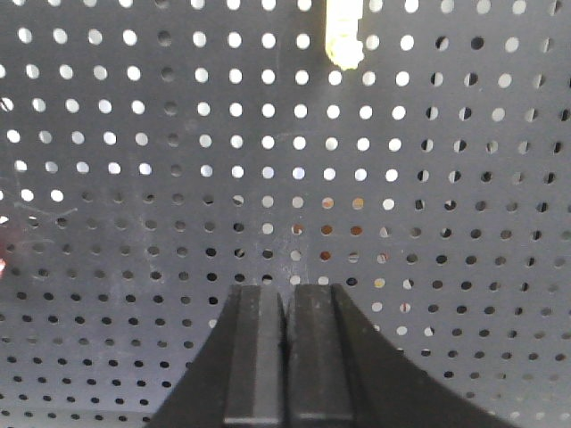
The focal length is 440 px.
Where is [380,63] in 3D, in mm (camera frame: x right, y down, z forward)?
(45, -64, 208)

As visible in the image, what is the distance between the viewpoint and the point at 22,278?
0.842 feet

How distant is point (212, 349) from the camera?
0.282 feet

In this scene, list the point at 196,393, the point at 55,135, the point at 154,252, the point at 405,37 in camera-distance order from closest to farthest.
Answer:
the point at 196,393 → the point at 405,37 → the point at 55,135 → the point at 154,252

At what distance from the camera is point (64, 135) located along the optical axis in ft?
0.737

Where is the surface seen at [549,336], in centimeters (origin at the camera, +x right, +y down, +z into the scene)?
(15.5, 8.1, 26.1)

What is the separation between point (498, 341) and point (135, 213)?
0.222 meters

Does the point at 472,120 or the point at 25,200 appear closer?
the point at 472,120

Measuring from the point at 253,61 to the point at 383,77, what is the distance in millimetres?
62

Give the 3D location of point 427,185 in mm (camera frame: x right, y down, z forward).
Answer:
(74, -7, 229)

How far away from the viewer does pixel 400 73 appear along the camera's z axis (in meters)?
0.210

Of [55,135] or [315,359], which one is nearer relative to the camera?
[315,359]

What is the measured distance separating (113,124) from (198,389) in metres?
0.178

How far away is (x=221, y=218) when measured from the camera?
0.239m

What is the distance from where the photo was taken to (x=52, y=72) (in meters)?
0.214

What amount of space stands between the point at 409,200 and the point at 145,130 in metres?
0.140

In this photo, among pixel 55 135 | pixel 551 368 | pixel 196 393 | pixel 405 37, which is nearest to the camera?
pixel 196 393

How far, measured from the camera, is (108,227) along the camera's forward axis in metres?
0.243

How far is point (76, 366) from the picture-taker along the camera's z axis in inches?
11.02

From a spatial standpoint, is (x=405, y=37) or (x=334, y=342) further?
(x=405, y=37)

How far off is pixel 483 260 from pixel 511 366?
78mm

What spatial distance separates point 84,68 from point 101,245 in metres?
0.095

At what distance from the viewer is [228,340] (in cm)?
8.9
